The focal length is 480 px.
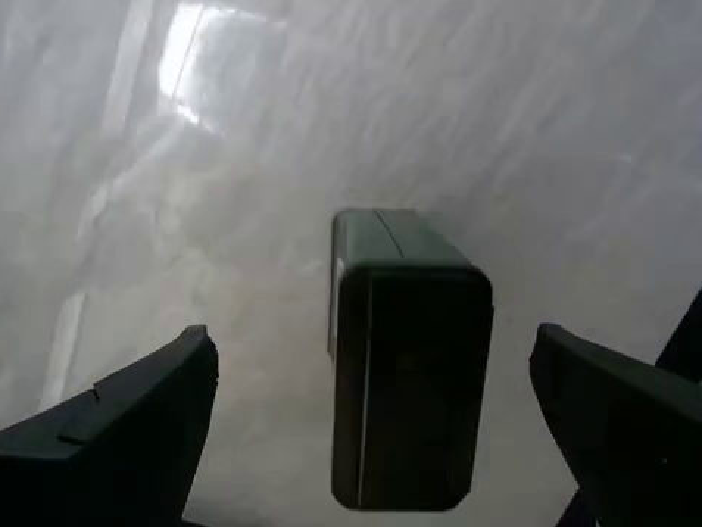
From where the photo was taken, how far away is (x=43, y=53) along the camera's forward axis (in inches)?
6.04

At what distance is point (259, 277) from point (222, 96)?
0.066m

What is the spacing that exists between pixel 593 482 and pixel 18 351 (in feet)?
0.656

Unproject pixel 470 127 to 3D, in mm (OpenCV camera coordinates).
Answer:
(42, -48, 170)

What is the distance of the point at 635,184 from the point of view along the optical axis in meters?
0.179

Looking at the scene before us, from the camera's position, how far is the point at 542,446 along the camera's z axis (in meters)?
0.209

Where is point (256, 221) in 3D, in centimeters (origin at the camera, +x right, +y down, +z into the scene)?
(-3.5, -1.5, 17.4)

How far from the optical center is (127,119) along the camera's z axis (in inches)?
6.34

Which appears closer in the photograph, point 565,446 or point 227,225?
point 565,446

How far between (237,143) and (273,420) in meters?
0.112

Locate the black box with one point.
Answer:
[409,356]

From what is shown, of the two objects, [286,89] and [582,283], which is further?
[582,283]

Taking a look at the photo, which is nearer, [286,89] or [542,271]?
[286,89]

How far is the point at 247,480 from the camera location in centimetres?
20.5

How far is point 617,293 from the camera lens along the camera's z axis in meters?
0.191

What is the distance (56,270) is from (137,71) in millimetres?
80

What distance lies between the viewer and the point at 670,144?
17.6 centimetres

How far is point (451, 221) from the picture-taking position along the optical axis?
17.9 cm
